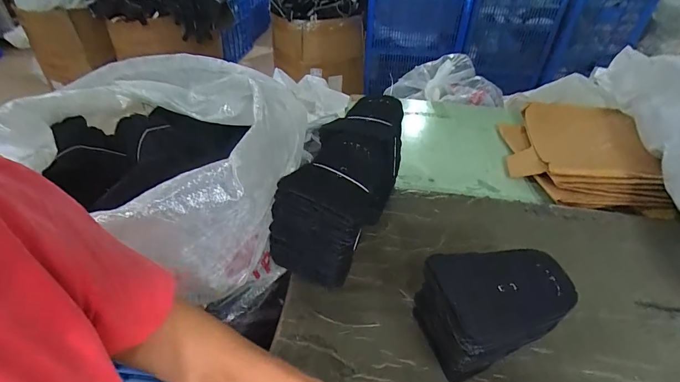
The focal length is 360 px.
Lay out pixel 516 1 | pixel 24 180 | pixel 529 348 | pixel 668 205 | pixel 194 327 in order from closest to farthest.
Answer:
1. pixel 24 180
2. pixel 194 327
3. pixel 529 348
4. pixel 668 205
5. pixel 516 1

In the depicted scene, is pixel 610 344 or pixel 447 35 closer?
pixel 610 344

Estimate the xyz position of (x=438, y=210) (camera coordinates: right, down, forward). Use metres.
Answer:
(0.172, 0.034, 0.622)

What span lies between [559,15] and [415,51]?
2.878 feet

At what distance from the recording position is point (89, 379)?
211 mm

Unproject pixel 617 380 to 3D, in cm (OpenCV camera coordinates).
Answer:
(33.3, 22.7, 43.0)

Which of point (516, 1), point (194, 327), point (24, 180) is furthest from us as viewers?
point (516, 1)

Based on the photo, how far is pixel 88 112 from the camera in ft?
2.071

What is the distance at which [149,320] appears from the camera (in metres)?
0.298

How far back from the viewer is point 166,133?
2.257ft

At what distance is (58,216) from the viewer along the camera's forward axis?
0.232m

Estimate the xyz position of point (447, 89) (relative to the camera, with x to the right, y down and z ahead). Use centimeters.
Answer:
(35.5, -33.5, 118.0)

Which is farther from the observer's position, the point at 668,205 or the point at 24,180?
the point at 668,205

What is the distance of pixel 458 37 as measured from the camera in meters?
2.291

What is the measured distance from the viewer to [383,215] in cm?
61.1

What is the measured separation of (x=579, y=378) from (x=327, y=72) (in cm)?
219.2

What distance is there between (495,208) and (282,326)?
408 mm

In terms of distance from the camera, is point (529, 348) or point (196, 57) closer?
point (529, 348)

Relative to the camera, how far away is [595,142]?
0.957m

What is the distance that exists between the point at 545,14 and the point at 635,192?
6.614 ft

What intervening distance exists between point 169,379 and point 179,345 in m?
0.033

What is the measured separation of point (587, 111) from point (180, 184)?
39.96 inches

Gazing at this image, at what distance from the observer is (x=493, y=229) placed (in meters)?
0.599
